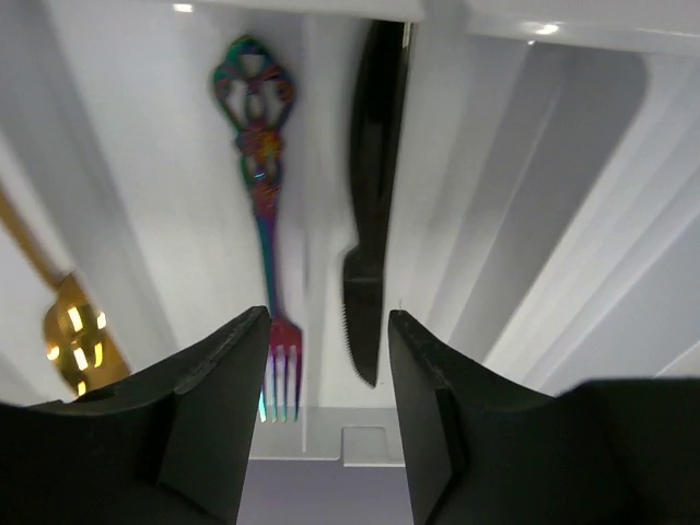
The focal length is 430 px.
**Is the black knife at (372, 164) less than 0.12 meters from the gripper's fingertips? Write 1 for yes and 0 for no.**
1

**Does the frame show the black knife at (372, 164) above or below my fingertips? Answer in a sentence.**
In the frame, the black knife at (372, 164) is above the fingertips.

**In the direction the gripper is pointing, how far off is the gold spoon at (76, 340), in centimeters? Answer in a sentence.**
The forward offset of the gold spoon at (76, 340) from the gripper's fingertips along the tool axis is 1.9 centimeters.

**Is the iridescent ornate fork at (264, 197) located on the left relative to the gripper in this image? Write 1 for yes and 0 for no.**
1

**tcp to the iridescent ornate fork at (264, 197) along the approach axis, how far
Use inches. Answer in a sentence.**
The forward offset of the iridescent ornate fork at (264, 197) from the gripper's fingertips along the tool axis is 1.6 inches.

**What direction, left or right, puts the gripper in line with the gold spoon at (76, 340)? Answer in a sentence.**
With the gripper as reference, the gold spoon at (76, 340) sits to the left.

